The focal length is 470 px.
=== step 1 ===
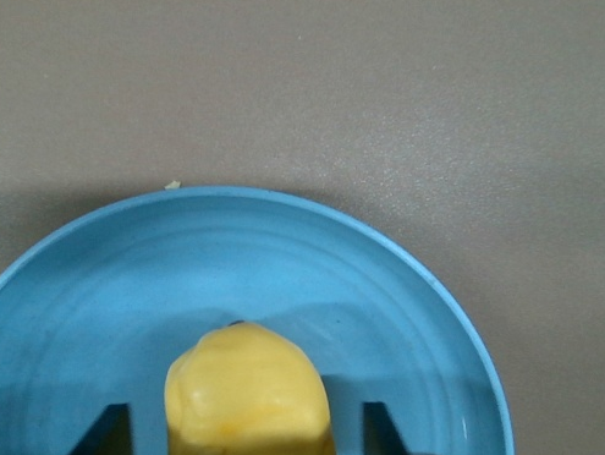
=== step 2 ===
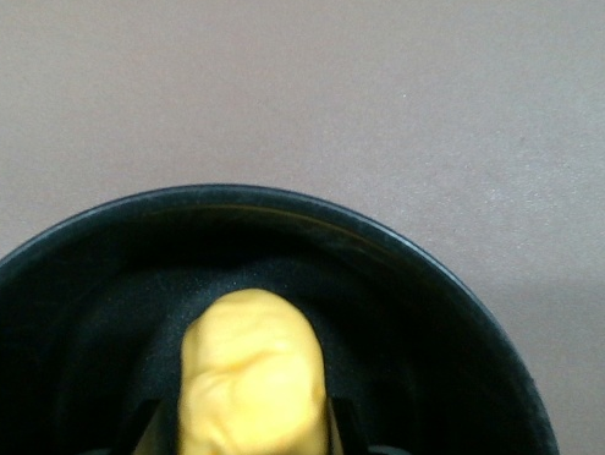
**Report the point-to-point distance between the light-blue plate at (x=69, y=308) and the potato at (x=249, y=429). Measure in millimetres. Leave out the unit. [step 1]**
81

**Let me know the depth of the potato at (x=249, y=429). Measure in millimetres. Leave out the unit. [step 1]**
119

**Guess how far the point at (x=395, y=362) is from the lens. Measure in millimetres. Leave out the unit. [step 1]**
165

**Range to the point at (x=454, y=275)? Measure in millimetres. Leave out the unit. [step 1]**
175

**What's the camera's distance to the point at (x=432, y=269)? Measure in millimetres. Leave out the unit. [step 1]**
175

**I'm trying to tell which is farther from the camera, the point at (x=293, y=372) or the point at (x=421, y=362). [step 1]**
point at (x=421, y=362)

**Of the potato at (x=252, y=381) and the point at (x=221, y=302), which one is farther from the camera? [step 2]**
point at (x=221, y=302)

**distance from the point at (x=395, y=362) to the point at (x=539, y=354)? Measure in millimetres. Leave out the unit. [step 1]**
58

